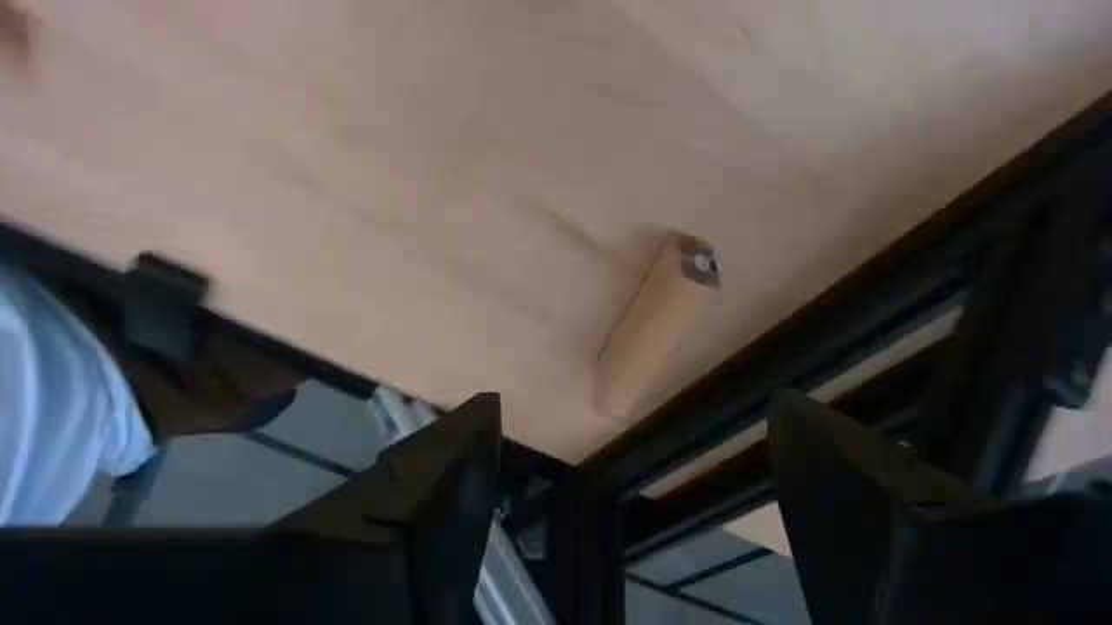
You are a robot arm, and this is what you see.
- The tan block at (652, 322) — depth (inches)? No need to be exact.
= 8
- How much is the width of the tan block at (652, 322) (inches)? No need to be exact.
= 1
